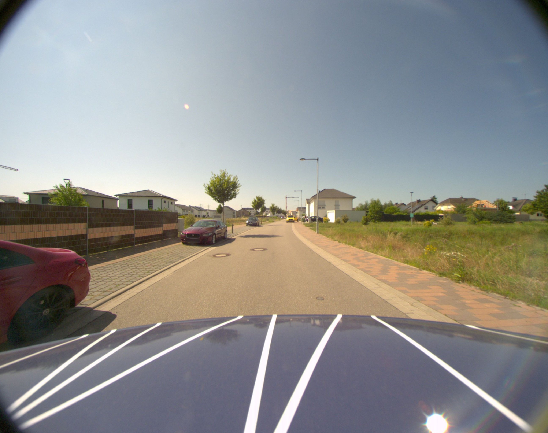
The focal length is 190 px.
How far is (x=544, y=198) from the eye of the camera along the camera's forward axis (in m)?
27.3

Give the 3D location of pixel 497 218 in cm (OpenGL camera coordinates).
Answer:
(3687, 4, -3191)

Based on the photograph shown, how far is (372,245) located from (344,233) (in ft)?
16.4

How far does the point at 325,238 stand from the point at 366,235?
2.79 m

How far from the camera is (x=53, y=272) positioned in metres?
2.80

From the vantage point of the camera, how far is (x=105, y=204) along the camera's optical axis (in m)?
47.9

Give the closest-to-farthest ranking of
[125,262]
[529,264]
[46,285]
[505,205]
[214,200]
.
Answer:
[46,285] → [125,262] → [529,264] → [214,200] → [505,205]

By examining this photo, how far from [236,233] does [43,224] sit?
14072 mm

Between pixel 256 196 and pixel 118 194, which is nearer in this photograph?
pixel 256 196

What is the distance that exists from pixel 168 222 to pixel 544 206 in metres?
47.1

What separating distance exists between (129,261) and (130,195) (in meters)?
46.9

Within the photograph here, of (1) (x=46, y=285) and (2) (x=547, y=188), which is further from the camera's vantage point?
(2) (x=547, y=188)

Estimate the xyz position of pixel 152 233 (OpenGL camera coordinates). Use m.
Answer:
(-7.20, -0.86, -11.26)

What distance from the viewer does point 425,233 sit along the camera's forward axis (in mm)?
17532

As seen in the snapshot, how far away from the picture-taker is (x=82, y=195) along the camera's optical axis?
1815 cm

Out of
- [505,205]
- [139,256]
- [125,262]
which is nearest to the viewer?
[125,262]

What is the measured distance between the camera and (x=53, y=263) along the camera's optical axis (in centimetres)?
301

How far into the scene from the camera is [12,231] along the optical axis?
17.0ft

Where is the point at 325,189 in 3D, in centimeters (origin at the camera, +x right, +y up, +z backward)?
(1300, 759, -5005)

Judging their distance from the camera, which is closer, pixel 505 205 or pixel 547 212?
pixel 547 212

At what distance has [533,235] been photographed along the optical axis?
19383 mm

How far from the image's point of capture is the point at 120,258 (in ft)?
25.1

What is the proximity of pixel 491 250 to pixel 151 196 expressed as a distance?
55.3 m
